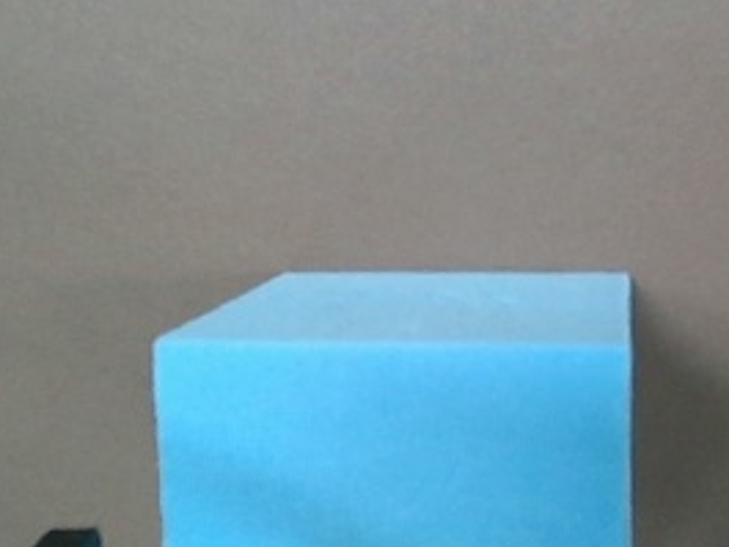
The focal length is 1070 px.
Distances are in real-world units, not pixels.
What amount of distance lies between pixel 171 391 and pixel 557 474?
46 mm

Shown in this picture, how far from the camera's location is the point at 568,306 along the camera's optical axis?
150 millimetres

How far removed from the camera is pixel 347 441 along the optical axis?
0.416 ft

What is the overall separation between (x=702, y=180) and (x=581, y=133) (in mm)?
22

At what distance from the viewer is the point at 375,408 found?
0.412ft

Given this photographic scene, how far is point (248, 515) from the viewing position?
0.131 meters

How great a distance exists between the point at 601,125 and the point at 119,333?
9.5 centimetres

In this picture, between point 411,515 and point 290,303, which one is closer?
point 411,515

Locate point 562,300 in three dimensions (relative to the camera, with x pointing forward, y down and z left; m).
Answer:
(0.156, 0.004, -0.029)

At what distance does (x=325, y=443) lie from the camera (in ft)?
0.418

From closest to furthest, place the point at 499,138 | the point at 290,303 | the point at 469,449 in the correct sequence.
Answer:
the point at 469,449
the point at 290,303
the point at 499,138

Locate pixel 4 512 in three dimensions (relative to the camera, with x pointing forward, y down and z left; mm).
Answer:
(212, 44, 66)

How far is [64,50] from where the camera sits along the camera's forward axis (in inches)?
7.74

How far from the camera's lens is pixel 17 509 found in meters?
0.211

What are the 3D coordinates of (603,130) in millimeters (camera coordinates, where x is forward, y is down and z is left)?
(178, -25, -41)

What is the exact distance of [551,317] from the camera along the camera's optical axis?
0.141 meters

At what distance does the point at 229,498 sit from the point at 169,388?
0.015m

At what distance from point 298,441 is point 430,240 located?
0.220 ft

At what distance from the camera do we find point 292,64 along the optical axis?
0.188 metres

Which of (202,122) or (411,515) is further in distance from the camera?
(202,122)

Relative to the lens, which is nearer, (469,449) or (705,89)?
(469,449)

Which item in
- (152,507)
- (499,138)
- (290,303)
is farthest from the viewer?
(152,507)
